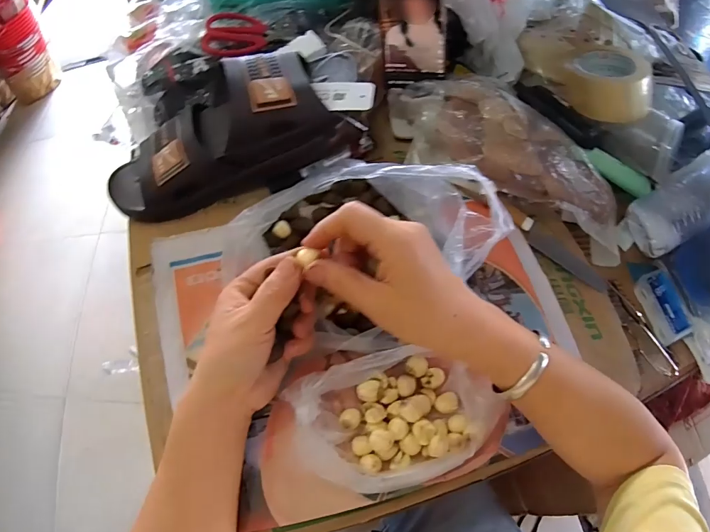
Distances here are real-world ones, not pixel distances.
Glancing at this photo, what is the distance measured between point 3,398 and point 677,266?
1.570m

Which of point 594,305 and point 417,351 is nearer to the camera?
point 417,351

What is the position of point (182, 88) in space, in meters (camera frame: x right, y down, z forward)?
(-0.190, -0.206, 0.440)

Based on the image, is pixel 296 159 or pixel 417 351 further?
pixel 296 159

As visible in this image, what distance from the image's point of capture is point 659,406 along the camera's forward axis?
1.580 feet

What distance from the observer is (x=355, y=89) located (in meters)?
0.402

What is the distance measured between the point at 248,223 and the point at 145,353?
15.6 centimetres

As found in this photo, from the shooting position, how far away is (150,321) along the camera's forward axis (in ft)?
1.210

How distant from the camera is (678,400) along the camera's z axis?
18.66 inches

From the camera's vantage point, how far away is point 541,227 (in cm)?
43.0

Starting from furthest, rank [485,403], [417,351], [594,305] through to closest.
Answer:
[594,305] → [417,351] → [485,403]

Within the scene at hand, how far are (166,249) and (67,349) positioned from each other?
1.007 meters

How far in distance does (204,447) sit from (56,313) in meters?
1.224

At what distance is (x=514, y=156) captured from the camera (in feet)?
1.306

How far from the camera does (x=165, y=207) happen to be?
16.50 inches

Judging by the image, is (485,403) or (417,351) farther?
(417,351)

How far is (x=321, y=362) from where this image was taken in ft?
1.156

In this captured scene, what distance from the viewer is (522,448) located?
319 mm

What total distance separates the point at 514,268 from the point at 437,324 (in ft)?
0.529

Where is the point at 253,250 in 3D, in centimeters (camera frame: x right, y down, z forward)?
(-8.5, -1.3, 36.3)

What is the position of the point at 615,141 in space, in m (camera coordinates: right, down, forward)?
(0.332, -0.163, 0.467)

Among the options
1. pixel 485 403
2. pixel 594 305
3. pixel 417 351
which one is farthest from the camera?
pixel 594 305

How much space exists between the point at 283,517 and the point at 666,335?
0.416 meters
